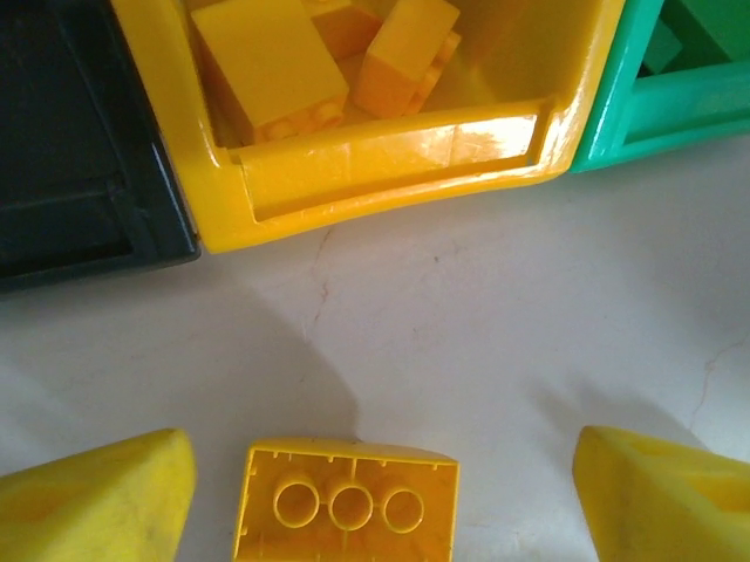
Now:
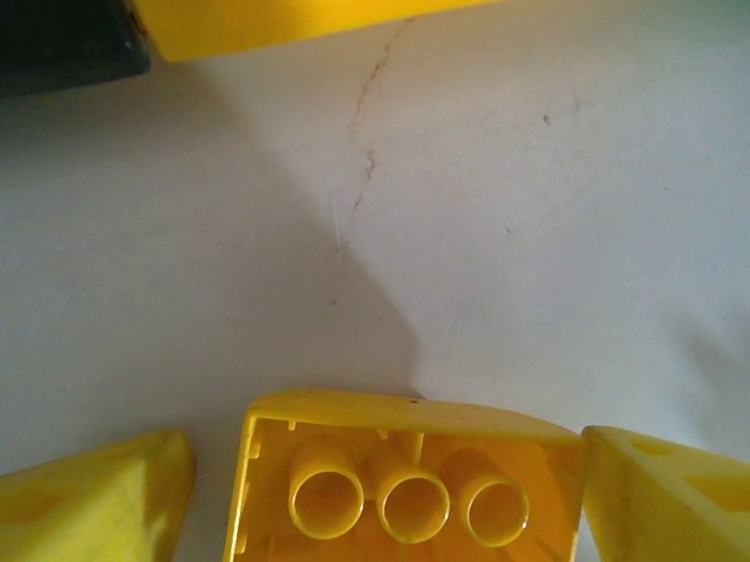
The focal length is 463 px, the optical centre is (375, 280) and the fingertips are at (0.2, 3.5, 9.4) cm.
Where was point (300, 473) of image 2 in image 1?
[280, 485]
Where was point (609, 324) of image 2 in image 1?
[487, 388]
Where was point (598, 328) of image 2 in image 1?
[479, 391]
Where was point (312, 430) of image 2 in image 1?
[288, 458]
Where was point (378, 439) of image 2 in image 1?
[327, 463]
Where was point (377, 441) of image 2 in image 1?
[328, 467]
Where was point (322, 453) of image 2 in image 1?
[294, 473]
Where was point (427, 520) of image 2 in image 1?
[359, 516]
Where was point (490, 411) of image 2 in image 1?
[404, 447]
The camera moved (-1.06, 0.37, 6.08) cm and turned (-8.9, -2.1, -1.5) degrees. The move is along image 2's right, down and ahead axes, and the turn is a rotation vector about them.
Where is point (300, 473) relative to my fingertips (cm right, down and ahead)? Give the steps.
Match in image 1: (280, 485)
Lens distortion: small
With the camera's turn undone = (280, 485) rotated by (8.9, 2.1, 1.5) degrees = (298, 401)
Parallax in y = 401 − 473 = -72 px
Pixels from centre = 401 − 280 = 121 px
Depth = (focal length × move down − pixels from centre × move ahead) / parallax = (463 × 0.37 − 121 × 6.08) / (-72) = (171.31 − 735.68) / (-72) = -564.37 / (-72) = 7.8 cm
Right of the camera = (x − centre x) × depth / focal length = (300 − 375) × 7.8 / 463 = -1.3 cm
Down from the camera = (y − centre y) × depth / focal length = (473 − 280) × 7.8 / 463 = 3.3 cm
From the fingertips = (right, down, depth) − fingertips = (-1.3, 3.3, 7.8) − (0.2, 3.5, 9.4) = (-1.5, -0.2, -1.6) cm
Between the fingers? yes
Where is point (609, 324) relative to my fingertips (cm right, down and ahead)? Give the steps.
Match in image 1: (487, 388)
Lens distortion: small
With the camera's turn undone = (487, 388) rotated by (8.9, 2.1, 1.5) degrees = (500, 318)
Parallax in x = 500 − 609 = -109 px
Pixels from centre = 500 − 375 = 125 px
Depth = (focal length × move right − pixels from centre × move ahead) / parallax = (463 × (-1.06) − 125 × 6.08) / (-109) = (-490.78 − 760) / (-109) = -1250.78 / (-109) = 11.5 cm
Right of the camera = (x − centre x) × depth / focal length = (609 − 375) × 11.5 / 463 = 5.8 cm
Down from the camera = (y − centre y) × depth / focal length = (324 − 280) × 11.5 / 463 = 1.1 cm
From the fingertips = (right, down, depth) − fingertips = (5.8, 1.1, 11.5) − (0.2, 3.5, 9.4) = (5.6, -2.4, 2.1) cm
Between the fingers? no
